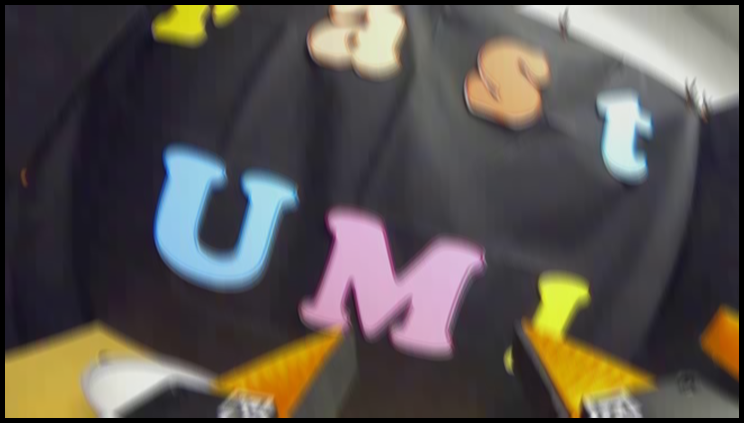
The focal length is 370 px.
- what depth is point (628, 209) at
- 65.7 centimetres or so.
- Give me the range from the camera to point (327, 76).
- About 66.4 centimetres from the camera.
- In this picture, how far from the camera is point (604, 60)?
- I'd say 68.2 centimetres.
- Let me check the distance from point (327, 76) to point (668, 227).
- Close to 88.2 centimetres.
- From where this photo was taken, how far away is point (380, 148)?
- 66.2 centimetres, roughly.
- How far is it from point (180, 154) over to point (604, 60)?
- 100.9 centimetres
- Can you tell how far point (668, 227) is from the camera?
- 65.0 centimetres, roughly.
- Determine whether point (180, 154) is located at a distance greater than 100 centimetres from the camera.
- No
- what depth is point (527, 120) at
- About 66.3 centimetres.
